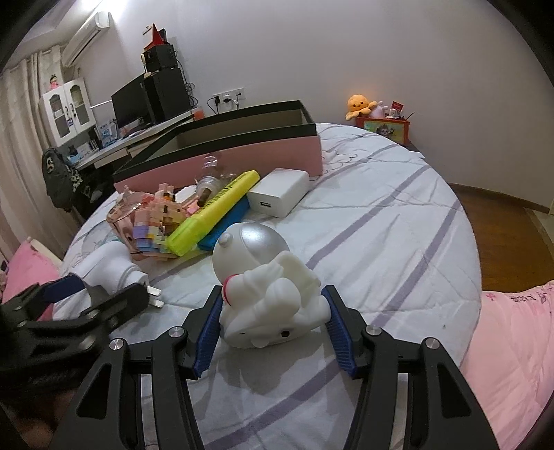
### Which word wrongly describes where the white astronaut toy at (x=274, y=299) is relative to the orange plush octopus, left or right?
Right

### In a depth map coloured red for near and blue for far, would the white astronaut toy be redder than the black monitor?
Yes

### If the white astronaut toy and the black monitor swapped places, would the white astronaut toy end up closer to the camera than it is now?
No

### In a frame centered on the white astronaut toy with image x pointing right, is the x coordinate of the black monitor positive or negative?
Negative

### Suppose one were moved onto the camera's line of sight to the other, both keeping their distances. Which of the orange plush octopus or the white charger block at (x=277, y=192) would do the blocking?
The white charger block

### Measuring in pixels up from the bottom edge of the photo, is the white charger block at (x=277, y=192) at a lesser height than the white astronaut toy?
No

